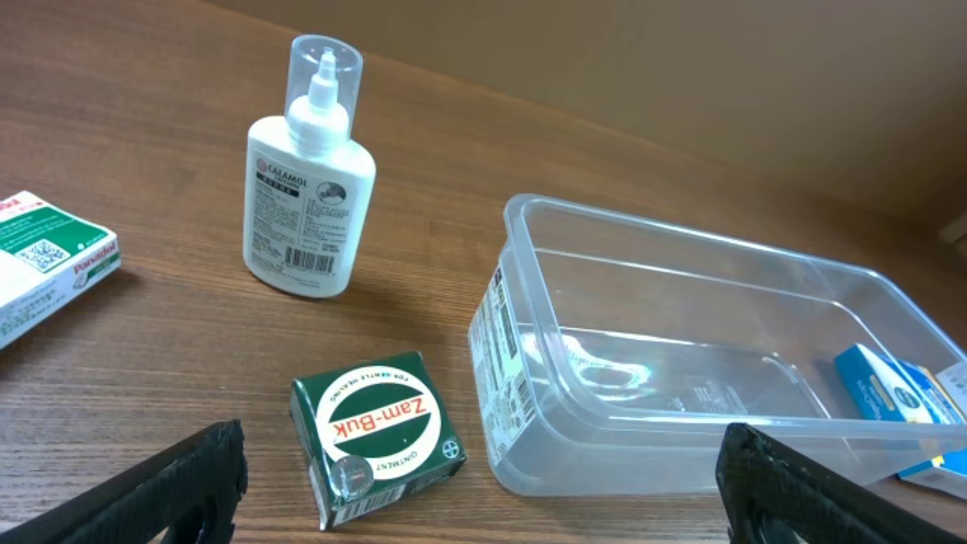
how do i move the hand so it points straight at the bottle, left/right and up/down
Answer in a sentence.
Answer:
That's 3.2 inches to the left and 0.6 inches up.
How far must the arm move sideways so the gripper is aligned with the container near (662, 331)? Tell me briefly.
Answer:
Approximately 5.2 inches to the right.
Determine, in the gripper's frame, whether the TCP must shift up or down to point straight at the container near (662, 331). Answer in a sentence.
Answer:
To aim directly at the container near (662, 331), the end effector must shift, in its own frame, down.
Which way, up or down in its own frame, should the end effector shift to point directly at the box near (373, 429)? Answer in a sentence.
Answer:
In the gripper's frame, pointing straight at the box near (373, 429) requires the gripper to move down.
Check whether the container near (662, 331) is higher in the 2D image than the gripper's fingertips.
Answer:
Yes.
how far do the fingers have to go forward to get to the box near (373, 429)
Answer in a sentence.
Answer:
It's 3.6 inches.
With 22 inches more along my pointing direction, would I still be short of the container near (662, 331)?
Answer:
no
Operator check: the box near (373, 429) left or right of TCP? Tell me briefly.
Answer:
My answer: left.
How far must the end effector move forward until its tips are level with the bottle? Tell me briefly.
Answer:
6.0 inches or so.
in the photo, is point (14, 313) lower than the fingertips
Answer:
No.
